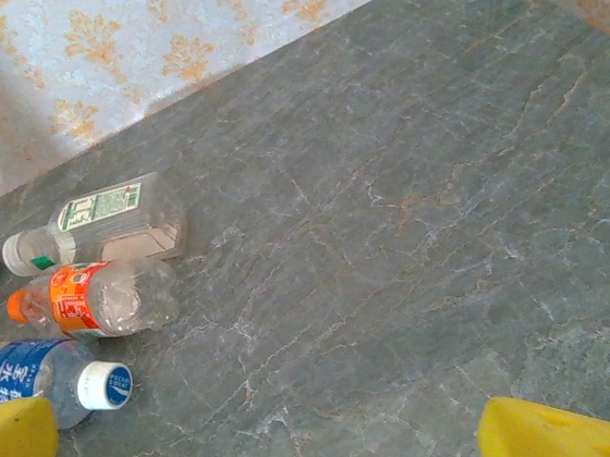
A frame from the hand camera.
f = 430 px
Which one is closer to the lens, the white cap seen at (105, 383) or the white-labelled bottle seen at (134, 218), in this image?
the white cap

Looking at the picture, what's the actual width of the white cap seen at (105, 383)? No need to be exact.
~3 centimetres

